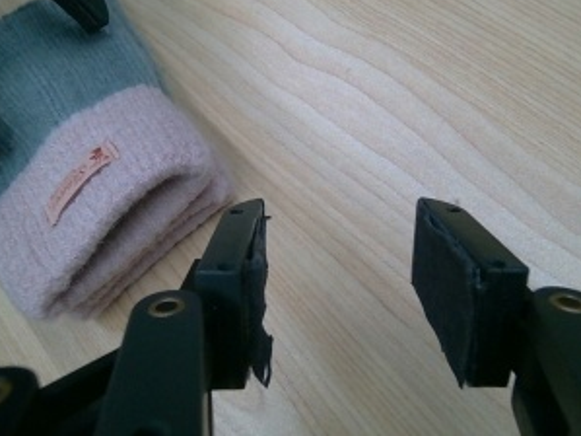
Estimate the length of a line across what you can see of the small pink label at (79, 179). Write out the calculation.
True size ≈ 3.1 cm
Endpoints: (47, 213), (114, 144)
Size in the image = √((114 − 47)² + (213 − 144)²) = 96 px
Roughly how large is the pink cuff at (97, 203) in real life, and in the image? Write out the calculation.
True size ≈ 8.0 cm
Endpoints: (2, 285), (189, 124)
Size in the image = √((189 − 2)² + (285 − 124)²) = 247 px
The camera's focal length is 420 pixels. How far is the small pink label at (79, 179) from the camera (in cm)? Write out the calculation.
Depth = focal length × true size / size in the image = 420 × 3.1 / 96 = 13.6 cm
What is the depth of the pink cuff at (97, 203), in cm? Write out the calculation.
Depth = focal length × true size / size in the image = 420 × 8.0 / 247 = 13.6 cm
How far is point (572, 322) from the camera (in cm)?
6.3
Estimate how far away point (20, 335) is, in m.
0.16
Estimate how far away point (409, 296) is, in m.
0.15
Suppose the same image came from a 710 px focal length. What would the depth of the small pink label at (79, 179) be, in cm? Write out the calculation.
Depth = focal length × true size / size in the image = 710 × 3.1 / 96 = 22.9 cm
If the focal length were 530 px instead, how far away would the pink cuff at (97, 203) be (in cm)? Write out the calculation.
Depth = focal length × true size / size in the image = 530 × 8.0 / 247 = 17.2 cm
